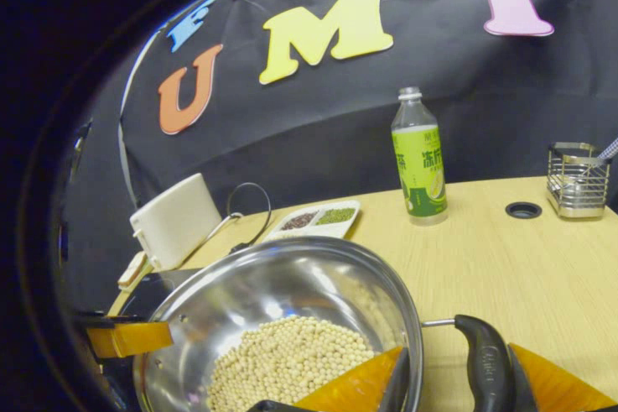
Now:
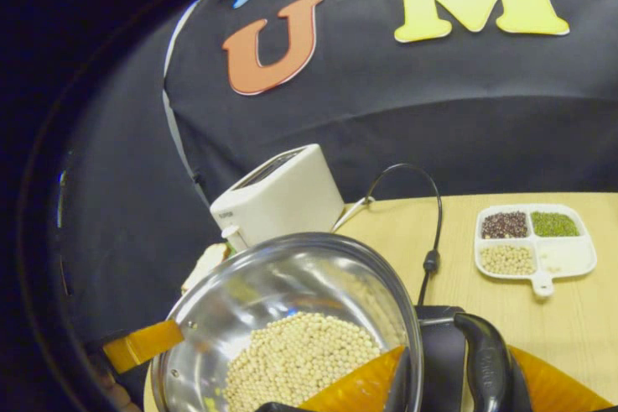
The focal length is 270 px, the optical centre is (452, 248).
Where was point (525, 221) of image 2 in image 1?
[314, 216]
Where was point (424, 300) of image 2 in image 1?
hidden
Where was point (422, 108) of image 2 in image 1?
[276, 137]
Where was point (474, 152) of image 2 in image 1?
[316, 168]
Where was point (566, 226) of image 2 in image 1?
[345, 216]
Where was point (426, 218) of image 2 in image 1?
[260, 224]
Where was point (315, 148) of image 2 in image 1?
[197, 176]
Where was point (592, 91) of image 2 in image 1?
hidden
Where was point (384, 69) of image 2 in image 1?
[252, 108]
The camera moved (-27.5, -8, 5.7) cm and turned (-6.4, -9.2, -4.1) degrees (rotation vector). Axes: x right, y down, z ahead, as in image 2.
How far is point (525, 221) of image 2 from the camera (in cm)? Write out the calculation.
In image 1: (314, 216)
Lens distortion: too large to triangulate
Estimated depth ≈ 39.4 cm
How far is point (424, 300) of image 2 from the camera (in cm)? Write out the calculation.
In image 1: hidden, so can't triangulate
Estimated depth ≈ 31.5 cm
